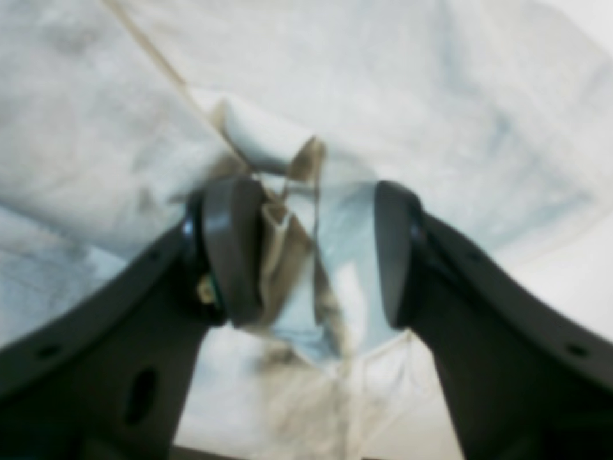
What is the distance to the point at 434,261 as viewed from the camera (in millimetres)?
80

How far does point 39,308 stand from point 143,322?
0.078 metres

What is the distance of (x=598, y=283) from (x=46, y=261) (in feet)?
0.692

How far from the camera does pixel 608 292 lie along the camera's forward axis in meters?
0.144

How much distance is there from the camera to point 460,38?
0.350 feet

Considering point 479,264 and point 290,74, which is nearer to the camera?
point 479,264

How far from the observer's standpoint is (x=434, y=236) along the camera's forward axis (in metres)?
0.083

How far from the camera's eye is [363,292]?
0.385ft

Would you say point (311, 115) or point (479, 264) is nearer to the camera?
point (479, 264)

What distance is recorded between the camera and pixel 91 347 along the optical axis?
58 millimetres

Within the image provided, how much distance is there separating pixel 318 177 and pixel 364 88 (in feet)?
0.097

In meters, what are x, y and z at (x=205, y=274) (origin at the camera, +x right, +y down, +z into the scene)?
(-0.025, 0.011, 0.088)

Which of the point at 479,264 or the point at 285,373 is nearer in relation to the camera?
the point at 479,264

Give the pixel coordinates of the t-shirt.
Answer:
(67, 154)

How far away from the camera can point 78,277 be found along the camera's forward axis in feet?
0.399

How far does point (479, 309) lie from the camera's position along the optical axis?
0.067 metres

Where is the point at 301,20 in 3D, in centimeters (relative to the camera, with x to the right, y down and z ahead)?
(-0.1, -6.2, 10.3)

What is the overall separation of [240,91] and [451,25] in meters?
0.068
